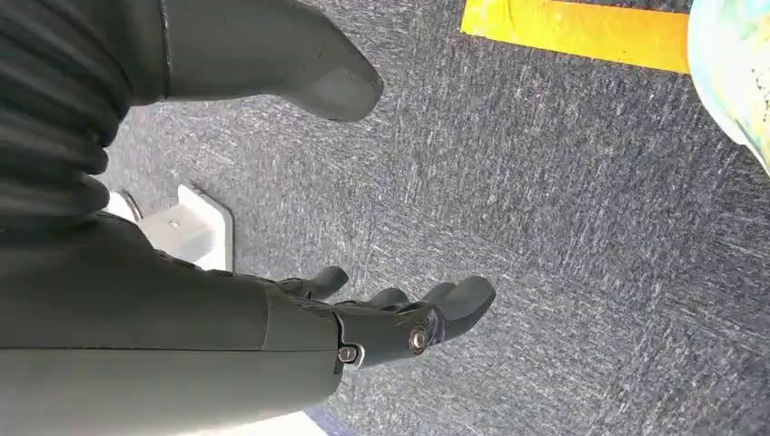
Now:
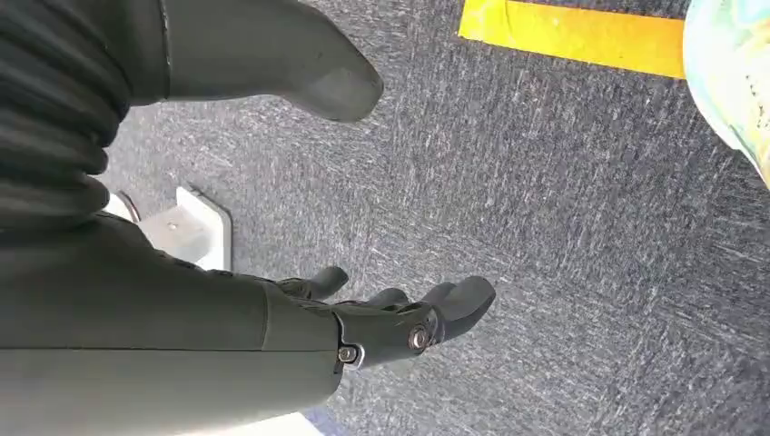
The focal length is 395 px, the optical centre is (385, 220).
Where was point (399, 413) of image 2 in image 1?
[401, 411]
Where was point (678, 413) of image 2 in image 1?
[682, 411]
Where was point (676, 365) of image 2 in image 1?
[679, 362]
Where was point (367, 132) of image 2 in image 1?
[369, 129]
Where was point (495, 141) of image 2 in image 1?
[497, 137]
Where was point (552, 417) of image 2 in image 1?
[555, 414]
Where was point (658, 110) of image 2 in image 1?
[662, 105]
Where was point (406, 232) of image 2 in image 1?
[408, 230]
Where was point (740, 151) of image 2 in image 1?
[745, 146]
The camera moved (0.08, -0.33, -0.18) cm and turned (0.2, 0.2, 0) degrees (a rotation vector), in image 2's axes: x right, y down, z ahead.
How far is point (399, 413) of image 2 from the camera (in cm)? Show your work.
In image 1: (401, 411)
Lens distortion: small
With the camera's turn undone = (401, 411) rotated by (-0.2, -0.2, 0) degrees = (400, 413)
Disparity in x = 400 - 399 = 1 px, too small to triangulate
Depth by eye: about 91.9 cm
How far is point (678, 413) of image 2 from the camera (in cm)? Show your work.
In image 1: (682, 411)
Lens distortion: small
With the camera's turn undone = (682, 411) rotated by (-0.2, -0.2, 0) degrees = (680, 412)
Disparity in x = 680 - 678 = 2 px, too small to triangulate
Depth by eye: about 55.1 cm
